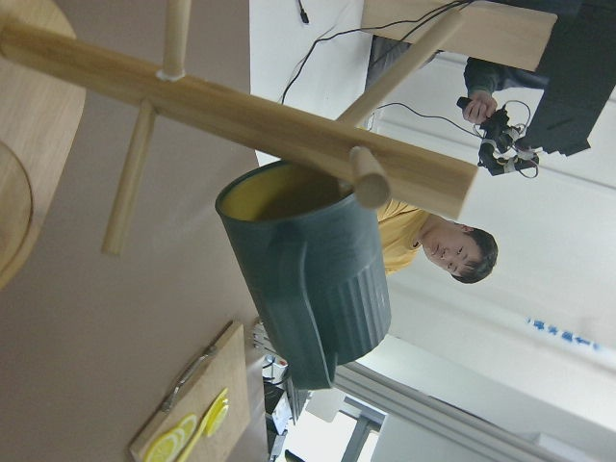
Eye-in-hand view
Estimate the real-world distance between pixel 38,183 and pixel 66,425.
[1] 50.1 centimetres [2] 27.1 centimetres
[2] 27.1 centimetres
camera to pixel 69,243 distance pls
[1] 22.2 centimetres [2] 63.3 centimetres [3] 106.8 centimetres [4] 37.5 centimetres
[4] 37.5 centimetres
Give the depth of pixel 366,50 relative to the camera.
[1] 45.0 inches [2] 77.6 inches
[1] 45.0 inches
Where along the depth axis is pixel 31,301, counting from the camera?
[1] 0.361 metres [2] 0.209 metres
[1] 0.361 metres
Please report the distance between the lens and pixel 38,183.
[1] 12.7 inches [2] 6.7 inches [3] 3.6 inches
[1] 12.7 inches
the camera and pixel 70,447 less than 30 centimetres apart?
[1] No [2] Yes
[1] No
